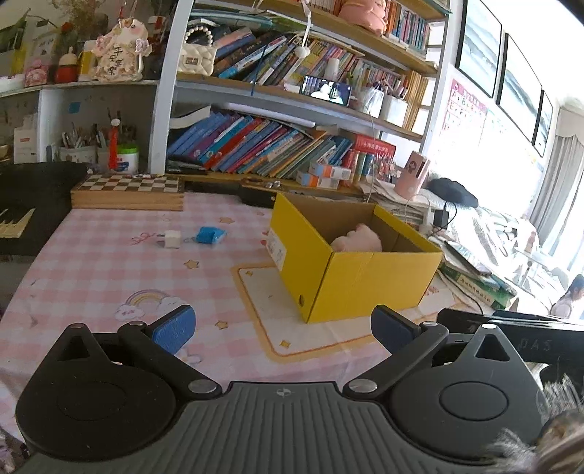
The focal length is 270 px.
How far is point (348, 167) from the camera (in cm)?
95.4
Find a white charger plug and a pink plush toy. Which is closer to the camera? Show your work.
White charger plug: pixel (172, 240), depth ≈ 45.0 cm
Pink plush toy: pixel (360, 239), depth ≈ 50.4 cm
Compare the depths: 45.0 < 50.4
Answer: white charger plug
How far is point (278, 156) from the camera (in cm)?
86.3
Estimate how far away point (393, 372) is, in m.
0.065
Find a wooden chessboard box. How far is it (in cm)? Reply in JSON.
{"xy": [128, 191], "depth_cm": 53.6}
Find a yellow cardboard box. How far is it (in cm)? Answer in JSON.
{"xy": [369, 281], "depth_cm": 36.2}
